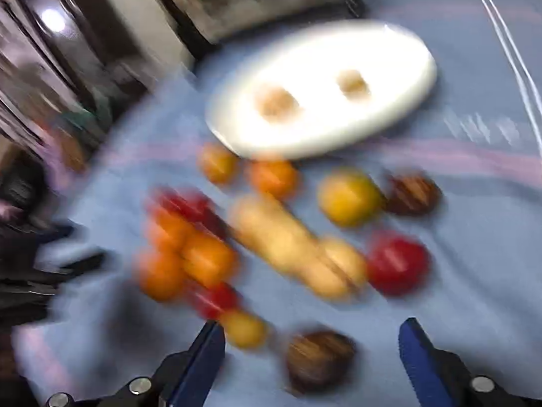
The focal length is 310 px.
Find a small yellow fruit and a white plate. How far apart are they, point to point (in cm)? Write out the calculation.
Small yellow fruit: pixel (244, 329), depth ≈ 20.2 cm
White plate: pixel (394, 63), depth ≈ 30.5 cm
Offset in the image plane ≈ 30.5 cm
Depth offset = 30.5 − 20.2 = 10.3 cm
Straight-line distance = √(offset in the image plane² + depth offset²) = √(30.5² + 10.3²) = 32.2 cm
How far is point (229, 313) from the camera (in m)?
0.215
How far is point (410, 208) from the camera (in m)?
0.202
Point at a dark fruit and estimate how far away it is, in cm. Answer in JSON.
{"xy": [319, 359], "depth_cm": 17.1}
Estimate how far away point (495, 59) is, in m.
0.261
